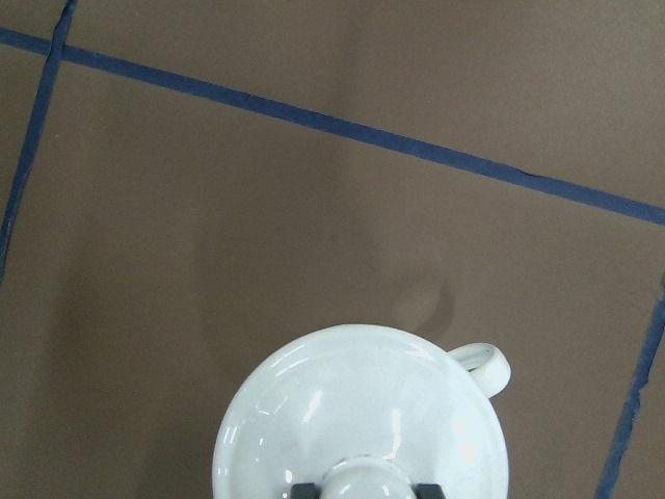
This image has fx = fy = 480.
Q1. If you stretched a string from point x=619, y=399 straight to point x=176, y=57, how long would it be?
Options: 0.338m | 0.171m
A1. 0.338m

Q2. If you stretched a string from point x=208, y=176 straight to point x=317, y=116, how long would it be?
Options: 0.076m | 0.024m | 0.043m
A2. 0.076m

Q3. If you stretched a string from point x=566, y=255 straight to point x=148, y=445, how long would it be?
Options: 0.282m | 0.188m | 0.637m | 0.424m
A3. 0.282m

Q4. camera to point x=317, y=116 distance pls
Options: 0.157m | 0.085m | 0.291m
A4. 0.291m

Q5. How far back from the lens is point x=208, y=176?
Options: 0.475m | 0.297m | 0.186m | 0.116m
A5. 0.297m

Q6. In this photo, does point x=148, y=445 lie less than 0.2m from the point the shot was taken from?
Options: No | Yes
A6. No

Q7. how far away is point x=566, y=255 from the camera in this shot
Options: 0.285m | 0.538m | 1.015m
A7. 0.285m

